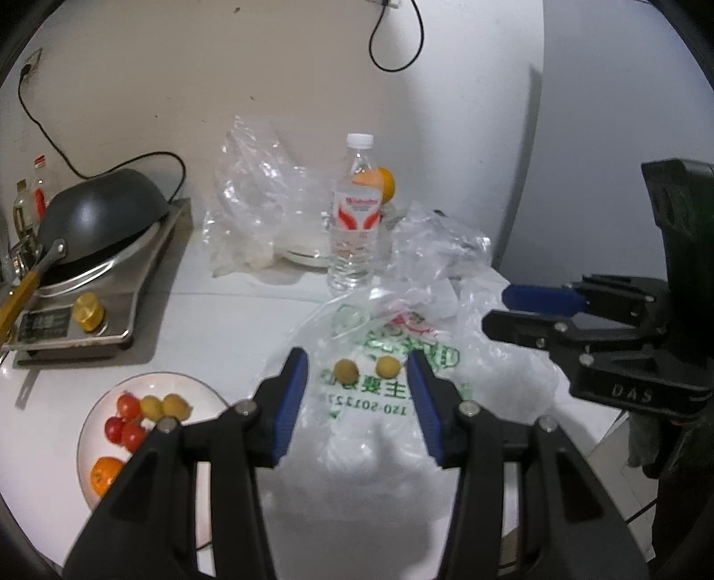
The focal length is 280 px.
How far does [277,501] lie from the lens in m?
0.161

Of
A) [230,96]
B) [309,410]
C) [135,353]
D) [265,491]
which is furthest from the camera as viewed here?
[230,96]

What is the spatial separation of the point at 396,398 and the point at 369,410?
32 mm

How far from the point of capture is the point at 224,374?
0.261m

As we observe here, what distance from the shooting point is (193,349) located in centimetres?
28.1

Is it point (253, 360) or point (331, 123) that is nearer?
point (253, 360)

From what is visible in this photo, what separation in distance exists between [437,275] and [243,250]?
0.287 m

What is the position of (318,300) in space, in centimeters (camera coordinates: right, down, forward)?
(-5.1, 1.6, 39.0)

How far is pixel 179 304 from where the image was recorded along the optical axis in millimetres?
342

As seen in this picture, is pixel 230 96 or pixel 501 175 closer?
pixel 230 96

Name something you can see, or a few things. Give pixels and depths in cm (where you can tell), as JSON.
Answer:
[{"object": "printed plastic bag", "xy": [392, 389], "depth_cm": 27.2}, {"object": "upturned wok", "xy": [100, 210]}, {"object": "white plate", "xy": [147, 384], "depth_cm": 20.0}]

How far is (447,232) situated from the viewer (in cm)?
32.1

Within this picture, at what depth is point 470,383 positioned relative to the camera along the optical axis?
0.878 ft

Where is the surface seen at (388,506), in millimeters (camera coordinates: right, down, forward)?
(28, 175, 167)

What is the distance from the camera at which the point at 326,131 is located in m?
0.557

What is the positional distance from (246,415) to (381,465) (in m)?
0.179

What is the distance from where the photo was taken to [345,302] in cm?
30.9

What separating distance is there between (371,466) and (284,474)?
2.91 inches
